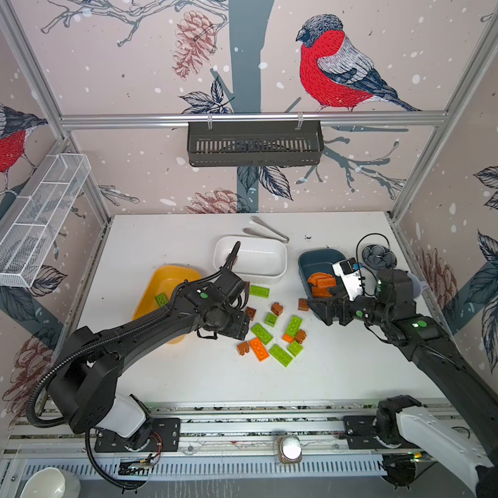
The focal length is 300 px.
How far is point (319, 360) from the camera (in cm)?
88.3
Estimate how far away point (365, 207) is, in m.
1.270
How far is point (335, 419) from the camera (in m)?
0.776
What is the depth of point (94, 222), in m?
1.238
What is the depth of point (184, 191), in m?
1.219
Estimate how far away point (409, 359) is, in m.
0.570
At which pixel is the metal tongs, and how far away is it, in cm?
(263, 229), 121.2 cm
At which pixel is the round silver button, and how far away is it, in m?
(290, 447), 0.638 m
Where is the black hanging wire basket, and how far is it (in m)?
(254, 145), 1.087 m
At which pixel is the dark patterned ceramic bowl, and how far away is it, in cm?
(376, 254), 107.2 cm
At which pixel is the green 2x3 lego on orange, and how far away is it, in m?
(292, 327), 0.917 m
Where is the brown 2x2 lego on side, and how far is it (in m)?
(276, 308), 0.949 m
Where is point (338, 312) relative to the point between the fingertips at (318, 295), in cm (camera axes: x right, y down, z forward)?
2.1, 2.2, -9.3
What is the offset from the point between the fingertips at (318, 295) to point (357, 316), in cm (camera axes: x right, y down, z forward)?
6.0, 2.7, -10.3
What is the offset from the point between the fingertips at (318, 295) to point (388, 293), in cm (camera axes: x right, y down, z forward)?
9.8, -3.4, -16.9
